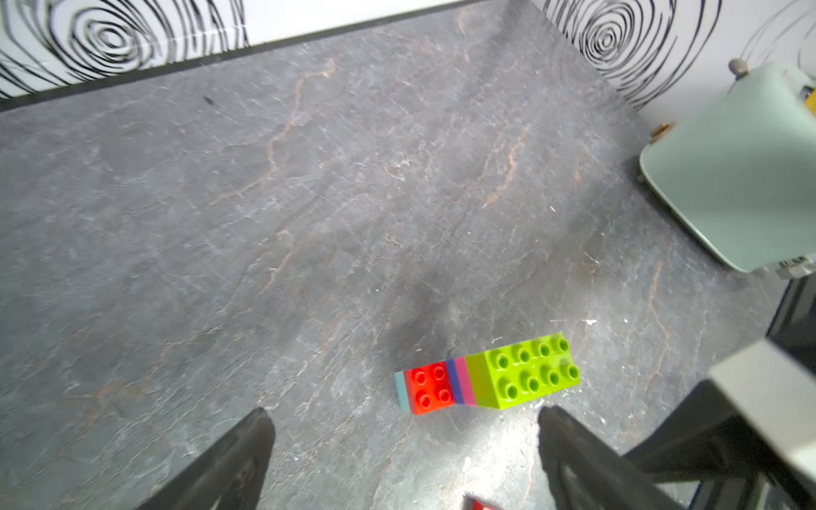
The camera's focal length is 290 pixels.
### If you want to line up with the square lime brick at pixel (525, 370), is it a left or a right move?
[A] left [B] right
[B] right

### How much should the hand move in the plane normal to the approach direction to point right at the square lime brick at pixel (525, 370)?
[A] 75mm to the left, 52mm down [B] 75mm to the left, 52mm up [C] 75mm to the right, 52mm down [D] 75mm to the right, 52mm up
[C] 75mm to the right, 52mm down

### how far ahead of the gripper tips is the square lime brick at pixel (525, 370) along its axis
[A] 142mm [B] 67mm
[B] 67mm

